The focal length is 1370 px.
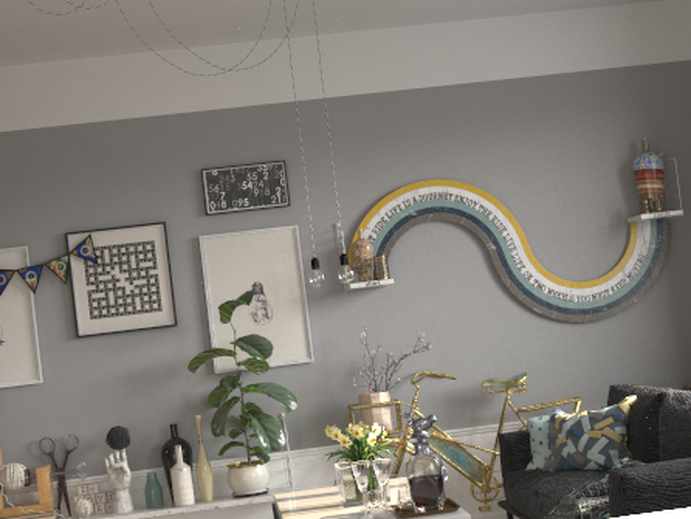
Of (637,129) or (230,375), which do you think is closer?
(230,375)

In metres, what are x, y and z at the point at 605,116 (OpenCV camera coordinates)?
(1.56, -0.86, 8.24)

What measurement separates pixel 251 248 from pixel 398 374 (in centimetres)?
113

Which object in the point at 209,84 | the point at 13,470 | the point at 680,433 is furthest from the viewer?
the point at 209,84

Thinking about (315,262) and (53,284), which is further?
(53,284)

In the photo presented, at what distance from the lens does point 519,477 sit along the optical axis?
7.19 metres

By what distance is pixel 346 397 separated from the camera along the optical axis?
800cm

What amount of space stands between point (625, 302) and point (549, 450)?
1344 mm

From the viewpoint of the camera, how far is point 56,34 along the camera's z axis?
7.30 m

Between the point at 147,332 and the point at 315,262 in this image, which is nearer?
the point at 315,262

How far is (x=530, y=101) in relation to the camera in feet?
26.9

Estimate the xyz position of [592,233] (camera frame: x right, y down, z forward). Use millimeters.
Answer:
(1477, -157, 8195)

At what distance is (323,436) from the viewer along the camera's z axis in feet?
26.2

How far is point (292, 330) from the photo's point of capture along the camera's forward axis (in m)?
7.97

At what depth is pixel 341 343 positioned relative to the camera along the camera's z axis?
26.3 ft

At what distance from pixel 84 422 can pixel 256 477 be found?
106cm

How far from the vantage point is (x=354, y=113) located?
810cm

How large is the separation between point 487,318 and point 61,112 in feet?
9.07

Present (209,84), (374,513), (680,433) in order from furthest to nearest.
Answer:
(209,84) → (680,433) → (374,513)

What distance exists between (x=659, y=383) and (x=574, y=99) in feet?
5.81

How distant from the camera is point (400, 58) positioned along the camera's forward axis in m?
8.15

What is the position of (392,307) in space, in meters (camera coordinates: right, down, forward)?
(0.28, 0.28, 8.06)

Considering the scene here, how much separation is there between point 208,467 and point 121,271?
1.23 m
